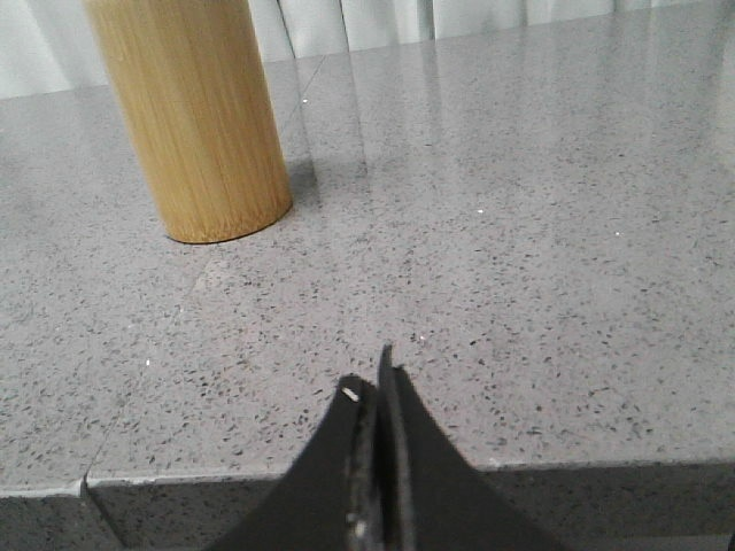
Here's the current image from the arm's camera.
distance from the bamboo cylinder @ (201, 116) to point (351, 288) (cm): 11.8
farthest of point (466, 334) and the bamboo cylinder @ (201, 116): bamboo cylinder @ (201, 116)
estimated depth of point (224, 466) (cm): 18.7
